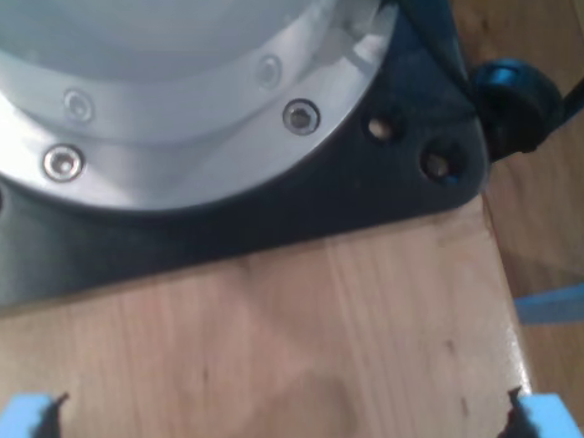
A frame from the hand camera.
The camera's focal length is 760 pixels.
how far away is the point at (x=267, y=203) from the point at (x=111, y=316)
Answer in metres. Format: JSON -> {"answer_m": 0.047}
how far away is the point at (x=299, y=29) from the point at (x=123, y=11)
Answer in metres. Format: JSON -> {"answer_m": 0.029}
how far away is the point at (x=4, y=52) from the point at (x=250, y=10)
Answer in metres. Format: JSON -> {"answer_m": 0.034}
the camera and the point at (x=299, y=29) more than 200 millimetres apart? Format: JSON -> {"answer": false}
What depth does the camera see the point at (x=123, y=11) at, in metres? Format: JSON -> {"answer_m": 0.085}
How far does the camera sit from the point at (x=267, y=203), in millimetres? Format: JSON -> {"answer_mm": 169}
